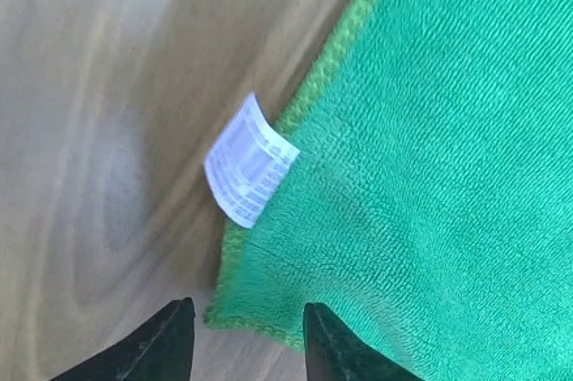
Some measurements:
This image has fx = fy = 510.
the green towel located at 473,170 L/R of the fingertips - Right
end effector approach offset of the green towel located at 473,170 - 2.5 cm
